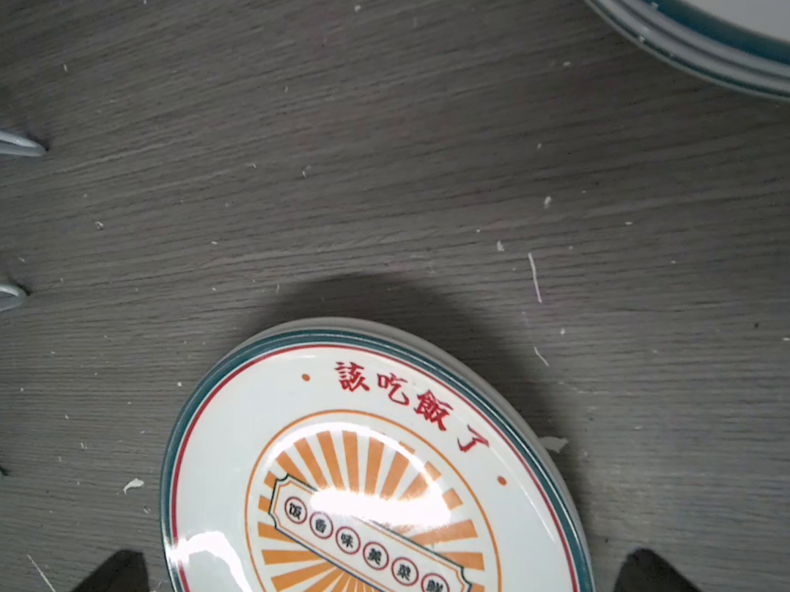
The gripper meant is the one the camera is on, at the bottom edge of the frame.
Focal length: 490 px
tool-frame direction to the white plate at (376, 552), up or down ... down
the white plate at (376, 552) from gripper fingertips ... 10 cm
